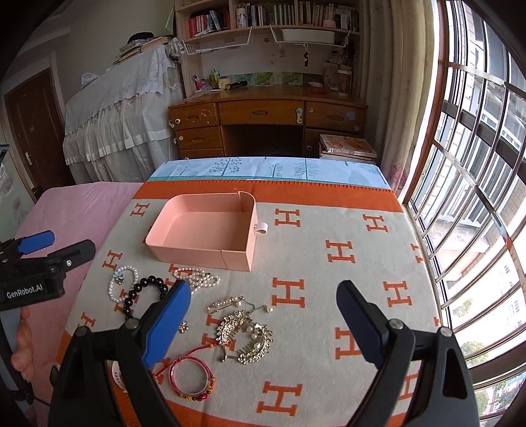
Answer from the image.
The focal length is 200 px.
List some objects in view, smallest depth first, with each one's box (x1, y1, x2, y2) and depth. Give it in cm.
- red beaded bracelet: [153, 344, 217, 401]; 17.1 cm
- pearl hair clip: [207, 296, 273, 364]; 22.8 cm
- black bead bracelet: [122, 275, 168, 320]; 27.7 cm
- white pearl bracelet: [108, 265, 139, 304]; 28.5 cm
- white pearl bracelet: [173, 267, 220, 294]; 28.7 cm
- pink storage box: [146, 191, 268, 271]; 35.9 cm
- book: [320, 134, 376, 159]; 80.4 cm
- wooden desk: [169, 86, 367, 158]; 101.4 cm

